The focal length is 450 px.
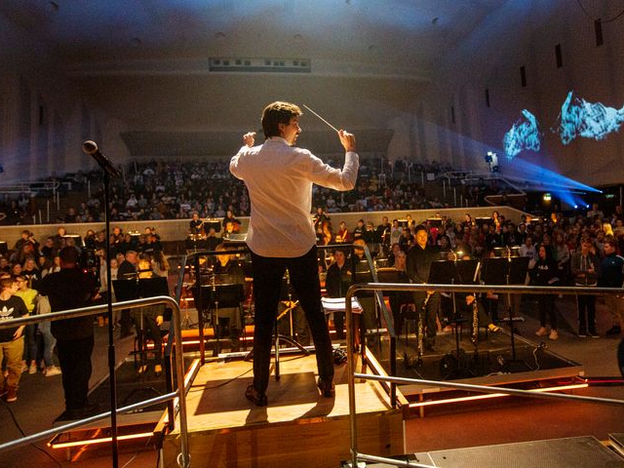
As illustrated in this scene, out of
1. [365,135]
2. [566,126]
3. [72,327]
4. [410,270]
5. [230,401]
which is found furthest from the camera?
[365,135]

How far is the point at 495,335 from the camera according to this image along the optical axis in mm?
7829

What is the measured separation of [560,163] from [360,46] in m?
12.5

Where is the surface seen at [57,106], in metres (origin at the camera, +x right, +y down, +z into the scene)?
(-13.37, -6.68, 24.11)

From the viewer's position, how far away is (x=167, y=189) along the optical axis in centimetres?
2298

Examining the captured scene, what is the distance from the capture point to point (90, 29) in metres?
21.9

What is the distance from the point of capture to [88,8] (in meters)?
20.0

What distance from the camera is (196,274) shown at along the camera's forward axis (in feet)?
12.3

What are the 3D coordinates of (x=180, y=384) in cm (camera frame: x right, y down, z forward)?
(-67, 77, 232)

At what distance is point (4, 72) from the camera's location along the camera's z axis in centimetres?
1942

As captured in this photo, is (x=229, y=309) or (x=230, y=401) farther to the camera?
(x=229, y=309)

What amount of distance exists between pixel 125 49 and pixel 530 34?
20.0 m

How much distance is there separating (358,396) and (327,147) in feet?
94.2

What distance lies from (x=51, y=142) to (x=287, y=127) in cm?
2483

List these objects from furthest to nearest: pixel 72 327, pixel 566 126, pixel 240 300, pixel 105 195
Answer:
pixel 566 126
pixel 240 300
pixel 72 327
pixel 105 195

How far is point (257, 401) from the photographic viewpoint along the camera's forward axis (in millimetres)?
2740

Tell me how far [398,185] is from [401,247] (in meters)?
12.5

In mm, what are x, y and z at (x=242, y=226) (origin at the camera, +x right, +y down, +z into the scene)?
(-2674, -280, 17466)

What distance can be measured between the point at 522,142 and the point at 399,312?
17527 mm

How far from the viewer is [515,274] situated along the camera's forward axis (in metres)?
6.61

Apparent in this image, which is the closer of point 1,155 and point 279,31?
point 1,155

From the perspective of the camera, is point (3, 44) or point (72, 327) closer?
point (72, 327)

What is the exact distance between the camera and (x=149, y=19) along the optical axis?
21.4m
